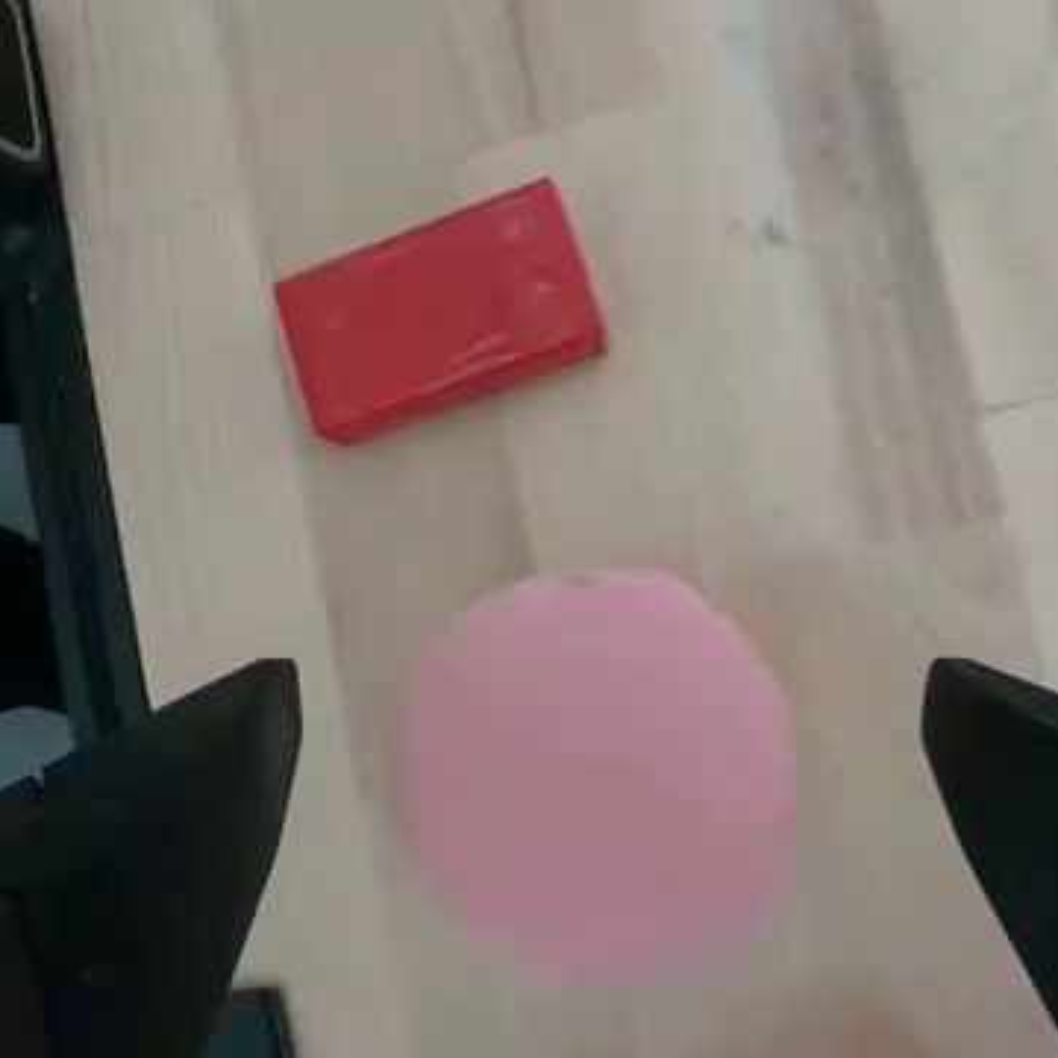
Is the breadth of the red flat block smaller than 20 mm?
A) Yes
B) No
B
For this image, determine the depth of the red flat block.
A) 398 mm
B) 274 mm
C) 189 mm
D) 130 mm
C
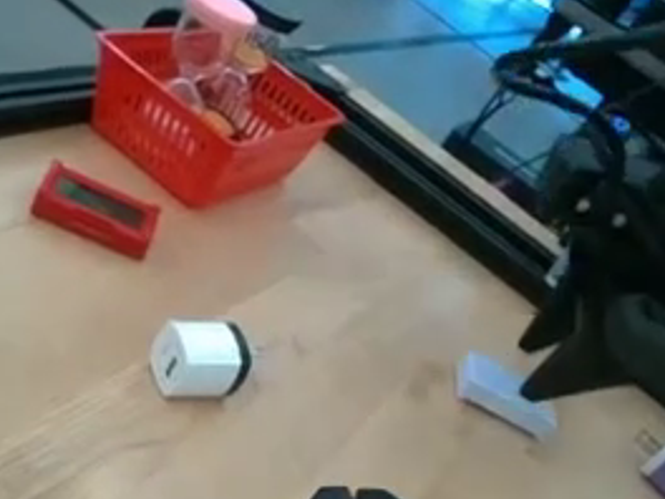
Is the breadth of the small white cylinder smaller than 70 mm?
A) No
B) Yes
B
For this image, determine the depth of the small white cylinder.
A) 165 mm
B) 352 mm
B
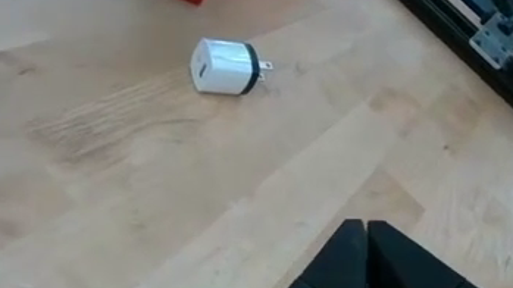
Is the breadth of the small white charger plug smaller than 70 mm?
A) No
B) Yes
B
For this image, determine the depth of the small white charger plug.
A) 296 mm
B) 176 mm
A
